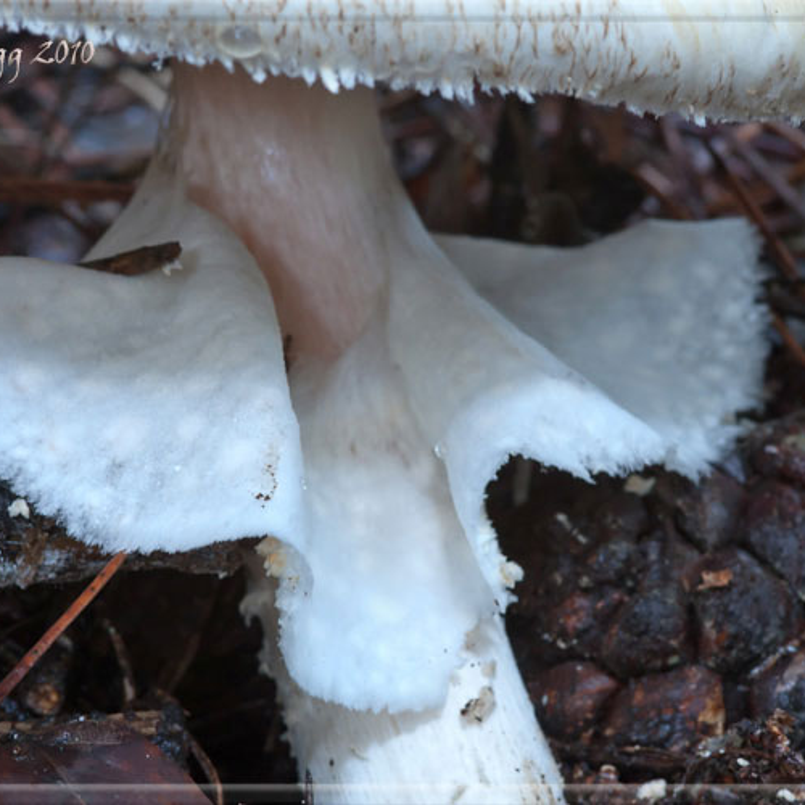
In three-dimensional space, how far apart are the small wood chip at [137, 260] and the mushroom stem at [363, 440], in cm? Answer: 3 cm
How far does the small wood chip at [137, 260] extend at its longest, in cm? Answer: 1 cm
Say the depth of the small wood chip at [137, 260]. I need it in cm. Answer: 18 cm
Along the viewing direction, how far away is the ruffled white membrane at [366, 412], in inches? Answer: 7 in
